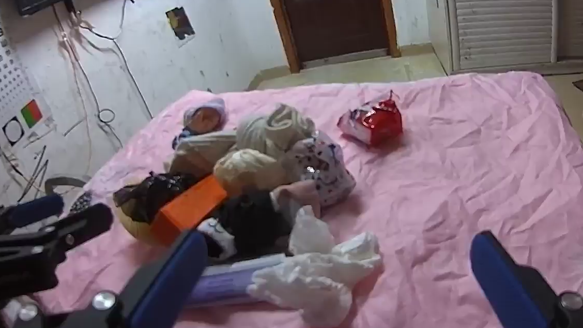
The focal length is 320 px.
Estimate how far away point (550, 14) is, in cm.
153.1
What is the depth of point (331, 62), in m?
2.56
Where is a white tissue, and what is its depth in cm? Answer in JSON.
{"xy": [312, 282], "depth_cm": 13.9}
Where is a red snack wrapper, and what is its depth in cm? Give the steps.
Pixel: (373, 123)
Edge pixels: (347, 136), (400, 111)
Apparent span = √((400 − 347)² + (136 − 111)²) = 59 px
Physical span ≈ 5.6 cm
Distance = focal length × physical span ÷ apparent span = 320 × 5.6 ÷ 59 = 30.4 cm
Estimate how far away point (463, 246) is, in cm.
18.6
